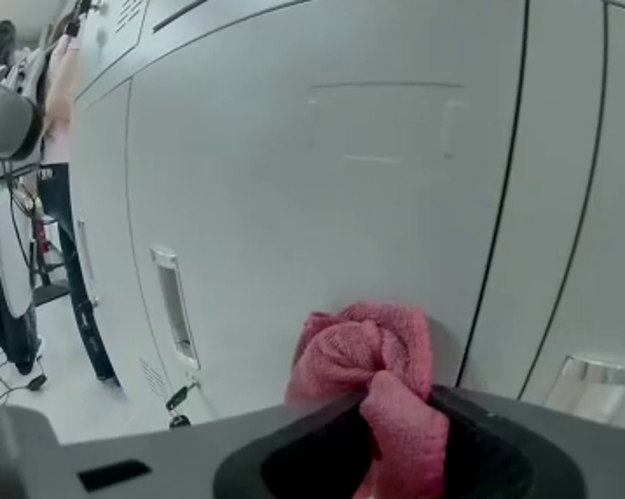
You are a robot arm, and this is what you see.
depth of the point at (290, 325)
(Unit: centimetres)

approx. 15.1 cm

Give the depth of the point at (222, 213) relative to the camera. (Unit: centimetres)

approx. 16.2 cm

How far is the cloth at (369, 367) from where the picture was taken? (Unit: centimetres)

approx. 10.1 cm

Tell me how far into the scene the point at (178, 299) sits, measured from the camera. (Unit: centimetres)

approx. 21.8 cm

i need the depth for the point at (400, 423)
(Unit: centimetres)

approx. 7.8 cm

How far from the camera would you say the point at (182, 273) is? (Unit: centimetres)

approx. 20.4 cm

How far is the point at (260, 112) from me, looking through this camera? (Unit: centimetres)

approx. 13.1 cm

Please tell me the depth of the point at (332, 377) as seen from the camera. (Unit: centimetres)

approx. 10.6 cm

